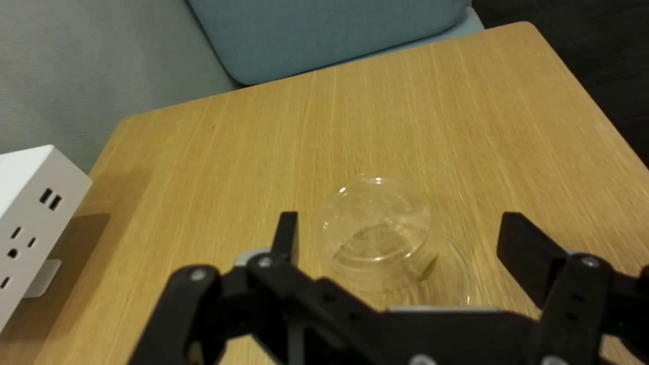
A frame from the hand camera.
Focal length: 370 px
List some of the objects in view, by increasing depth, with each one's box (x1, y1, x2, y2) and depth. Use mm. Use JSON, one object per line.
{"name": "clear plastic container", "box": [314, 176, 468, 305], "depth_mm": 262}
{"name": "white power strip", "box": [0, 145, 92, 331], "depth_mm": 282}
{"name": "blue-gray chair", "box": [0, 0, 483, 171], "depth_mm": 528}

